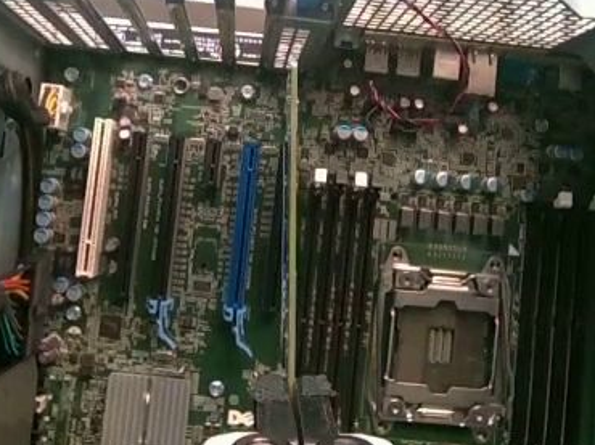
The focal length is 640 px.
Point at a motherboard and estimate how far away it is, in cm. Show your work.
Position in the image: (168, 201)
Endpoints: (49, 268), (542, 262)
Size in pixels = √((542 - 49)² + (268 - 262)²) = 493 px
Actual size ≈ 27.5 cm
Depth = focal length · actual size / size in pixels = 640 · 27.5 / 493 = 35.7 cm
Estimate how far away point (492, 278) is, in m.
0.353
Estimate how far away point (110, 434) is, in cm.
33.5
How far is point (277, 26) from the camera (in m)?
0.270
